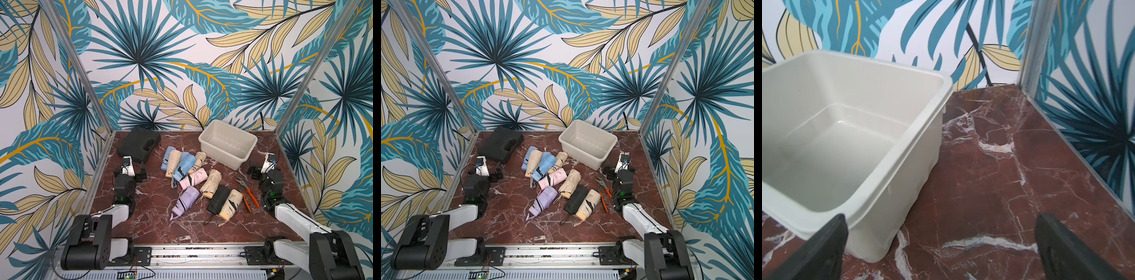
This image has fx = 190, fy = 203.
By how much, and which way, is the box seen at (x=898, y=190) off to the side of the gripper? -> Left 4.8 cm
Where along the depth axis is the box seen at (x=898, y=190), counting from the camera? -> 20.7 cm
